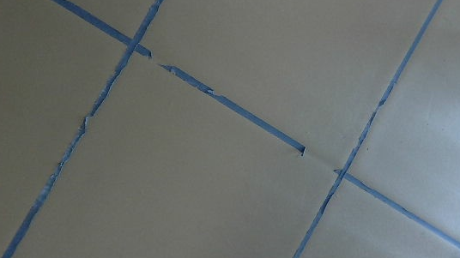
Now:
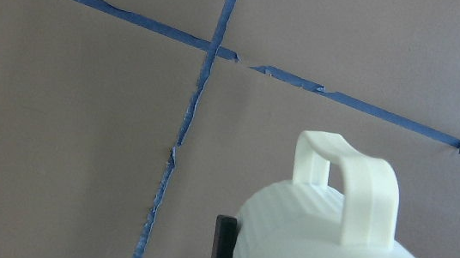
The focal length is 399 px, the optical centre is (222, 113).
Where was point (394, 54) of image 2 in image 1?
[267, 75]
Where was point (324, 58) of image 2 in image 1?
[217, 69]
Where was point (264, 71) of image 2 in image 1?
[170, 70]
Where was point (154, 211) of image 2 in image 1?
[61, 165]
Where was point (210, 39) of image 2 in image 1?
[132, 36]
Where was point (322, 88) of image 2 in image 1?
[211, 91]
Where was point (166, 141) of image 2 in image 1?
[82, 110]
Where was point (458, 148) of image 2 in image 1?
[301, 152]
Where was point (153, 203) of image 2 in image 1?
[61, 159]
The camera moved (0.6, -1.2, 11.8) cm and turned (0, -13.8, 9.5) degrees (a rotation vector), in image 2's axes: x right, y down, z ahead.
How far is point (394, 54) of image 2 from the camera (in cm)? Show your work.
In image 1: (267, 75)
Lens distortion: small
Without the rotation = (267, 75) rotated by (0, 13.8, -9.5) degrees = (361, 57)
Shift in x = 361 - 394 = -33 px
Pixels from centre = 361 - 222 = 139 px
Depth = (focal length * move right - pixels from centre * move ahead) / shift = (399 * 0.6 - 139 * 11.8) / (-33) = (239.4 - 1640.2) / (-33) = -1400.8 / (-33) = 42.4 cm
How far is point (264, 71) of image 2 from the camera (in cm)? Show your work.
In image 1: (170, 70)
Lens distortion: small
Without the rotation = (170, 70) rotated by (0, 13.8, -9.5) degrees = (260, 71)
Shift in x = 260 - 264 = -4 px, too small to triangulate
Depth ~ 40.6 cm
